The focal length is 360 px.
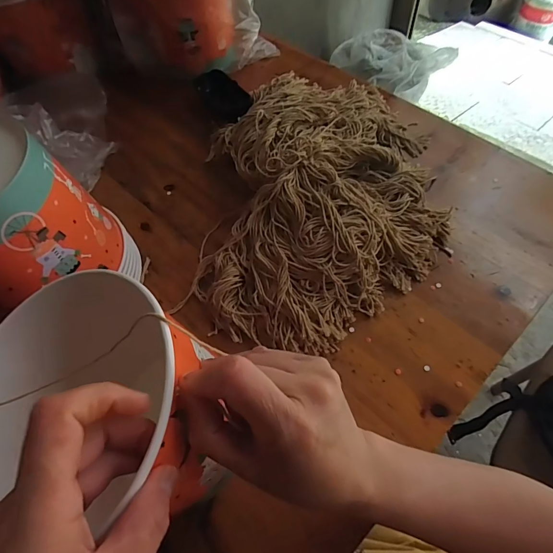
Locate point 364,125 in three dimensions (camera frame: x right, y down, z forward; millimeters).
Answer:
(112, -193, 463)

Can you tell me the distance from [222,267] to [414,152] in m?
0.30

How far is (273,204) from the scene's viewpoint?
0.38 meters

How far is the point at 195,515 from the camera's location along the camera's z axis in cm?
30.2

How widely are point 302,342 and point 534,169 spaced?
36.2 centimetres

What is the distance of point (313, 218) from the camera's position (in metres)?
0.36

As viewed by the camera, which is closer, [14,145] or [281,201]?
[14,145]

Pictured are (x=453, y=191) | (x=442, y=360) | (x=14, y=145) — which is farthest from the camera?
(x=453, y=191)

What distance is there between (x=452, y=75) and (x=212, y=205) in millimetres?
1803

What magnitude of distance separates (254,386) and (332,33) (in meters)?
1.32

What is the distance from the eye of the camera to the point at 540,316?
1.08m

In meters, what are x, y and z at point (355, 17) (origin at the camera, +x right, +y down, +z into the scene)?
(0.259, -0.845, 1.186)

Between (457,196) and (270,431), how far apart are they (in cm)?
38.5

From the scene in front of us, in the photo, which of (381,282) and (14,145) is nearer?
(14,145)

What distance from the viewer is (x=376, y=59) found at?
3.328 feet

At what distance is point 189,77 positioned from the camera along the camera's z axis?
56.6 cm

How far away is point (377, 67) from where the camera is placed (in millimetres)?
1007

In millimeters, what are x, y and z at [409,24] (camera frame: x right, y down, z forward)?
(476, -902, 1303)

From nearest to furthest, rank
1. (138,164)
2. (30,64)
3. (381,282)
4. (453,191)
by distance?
(381,282)
(453,191)
(138,164)
(30,64)

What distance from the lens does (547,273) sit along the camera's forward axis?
0.38 metres

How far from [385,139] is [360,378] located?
32.0cm

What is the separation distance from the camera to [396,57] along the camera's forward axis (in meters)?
1.03

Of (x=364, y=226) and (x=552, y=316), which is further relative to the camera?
(x=552, y=316)
